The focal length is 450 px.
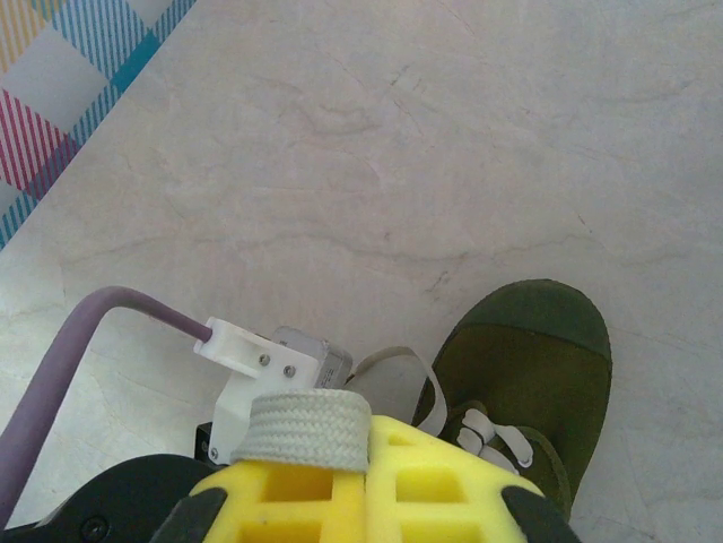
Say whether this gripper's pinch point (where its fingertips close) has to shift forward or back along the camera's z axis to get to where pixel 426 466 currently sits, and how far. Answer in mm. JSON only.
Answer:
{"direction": "back", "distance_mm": 22}

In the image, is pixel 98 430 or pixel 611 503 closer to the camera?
pixel 611 503

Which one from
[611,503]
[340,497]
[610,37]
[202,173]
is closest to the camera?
[340,497]

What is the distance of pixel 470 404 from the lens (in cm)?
25.0

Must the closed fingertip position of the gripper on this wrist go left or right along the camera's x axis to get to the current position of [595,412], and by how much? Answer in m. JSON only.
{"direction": "right", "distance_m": 0.132}

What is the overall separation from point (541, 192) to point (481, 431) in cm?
19.2

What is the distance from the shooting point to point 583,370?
0.812ft

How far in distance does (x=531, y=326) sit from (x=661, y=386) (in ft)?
0.301

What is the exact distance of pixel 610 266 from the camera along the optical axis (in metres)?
0.304

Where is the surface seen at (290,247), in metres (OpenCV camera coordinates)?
(-0.056, -0.022, 0.383)

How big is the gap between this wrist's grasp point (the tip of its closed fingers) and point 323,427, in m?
0.024

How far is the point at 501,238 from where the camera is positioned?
1.092 ft

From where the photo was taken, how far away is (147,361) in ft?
1.256

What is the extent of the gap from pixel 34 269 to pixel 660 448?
0.567 metres

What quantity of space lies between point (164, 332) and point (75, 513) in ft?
0.974

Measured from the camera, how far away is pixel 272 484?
0.231 ft

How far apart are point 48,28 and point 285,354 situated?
0.518 m

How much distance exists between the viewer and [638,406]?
270mm

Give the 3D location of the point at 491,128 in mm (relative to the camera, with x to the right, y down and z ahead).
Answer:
(113, -120, 367)

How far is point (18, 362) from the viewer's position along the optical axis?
0.424 meters

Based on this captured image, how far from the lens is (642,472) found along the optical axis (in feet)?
0.849

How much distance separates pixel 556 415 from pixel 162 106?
1.616ft

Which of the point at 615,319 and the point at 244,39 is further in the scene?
the point at 244,39

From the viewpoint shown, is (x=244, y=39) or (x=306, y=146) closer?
(x=306, y=146)

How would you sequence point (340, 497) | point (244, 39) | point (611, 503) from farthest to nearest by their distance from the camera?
point (244, 39), point (611, 503), point (340, 497)

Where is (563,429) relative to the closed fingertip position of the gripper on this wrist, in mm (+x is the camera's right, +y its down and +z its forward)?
(109, 49, 143)

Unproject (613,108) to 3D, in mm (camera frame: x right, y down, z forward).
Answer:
(201, -129, 343)
